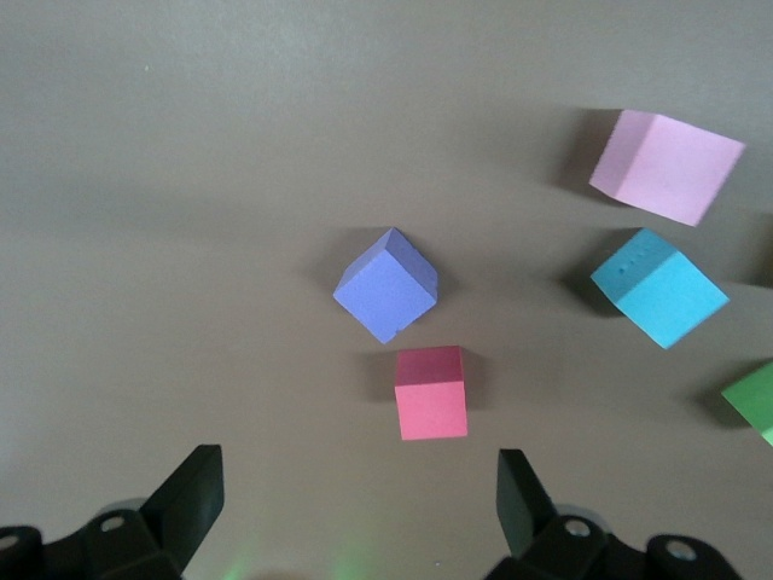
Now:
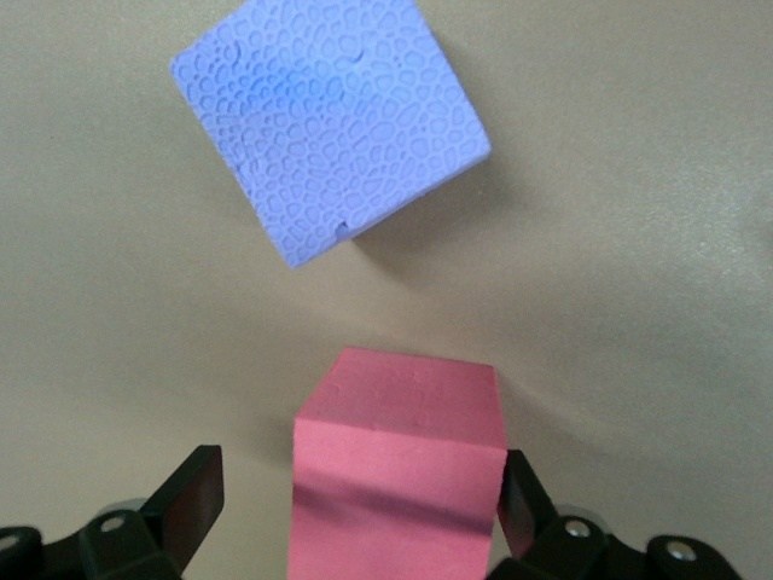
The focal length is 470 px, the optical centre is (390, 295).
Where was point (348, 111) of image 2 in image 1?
[392, 300]
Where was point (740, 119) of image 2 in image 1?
[525, 242]
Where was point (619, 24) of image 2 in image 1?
[474, 219]
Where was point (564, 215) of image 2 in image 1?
[471, 286]
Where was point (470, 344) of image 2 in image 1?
[447, 339]
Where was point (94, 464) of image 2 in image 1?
[298, 422]
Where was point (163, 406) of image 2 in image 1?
[325, 391]
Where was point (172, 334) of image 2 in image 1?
[323, 361]
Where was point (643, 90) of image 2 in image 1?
[488, 239]
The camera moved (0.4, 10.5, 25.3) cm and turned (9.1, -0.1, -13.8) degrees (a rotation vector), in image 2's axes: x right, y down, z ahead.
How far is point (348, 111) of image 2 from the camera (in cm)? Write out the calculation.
Same point in image 1: (392, 300)
Lens distortion: small
With the camera's turn undone = (392, 300) rotated by (-9.1, 0.1, 13.8) degrees = (383, 375)
Parallax in y = 375 - 111 = 264 px
Pixels from centre = 375 - 295 = 80 px
Depth = (focal length * move down - pixels from centre * move ahead) / parallax = (470 * 10.5 - 80 * 25.3) / 264 = (4935 - 2024) / 264 = 2911 / 264 = 11.0 cm
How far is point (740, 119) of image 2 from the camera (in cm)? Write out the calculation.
Same point in image 1: (525, 242)
Lens distortion: small
With the camera's turn undone = (525, 242) rotated by (-9.1, 0.1, 13.8) degrees = (526, 350)
Parallax in y = 350 - 119 = 231 px
Pixels from centre = 350 - 295 = 55 px
Depth = (focal length * move down - pixels from centre * move ahead) / parallax = (470 * 10.5 - 55 * 25.3) / 231 = (4935 - 1391.5) / 231 = 3543.5 / 231 = 15.3 cm
